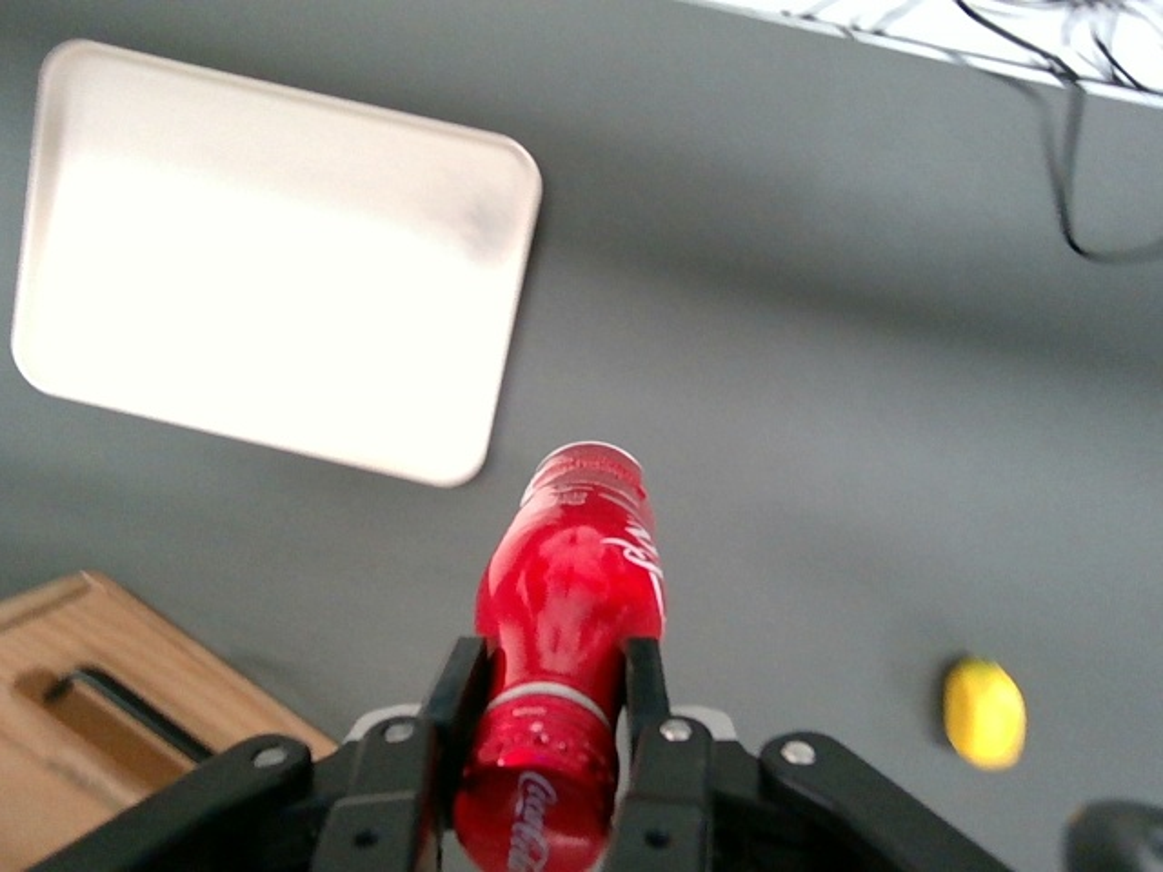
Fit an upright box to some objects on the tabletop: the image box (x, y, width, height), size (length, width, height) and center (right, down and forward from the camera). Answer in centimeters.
1. yellow lemon: [943, 658, 84, 112], [7.4, 4.9, 4.3], [31.9, 22.0, 55.0] cm

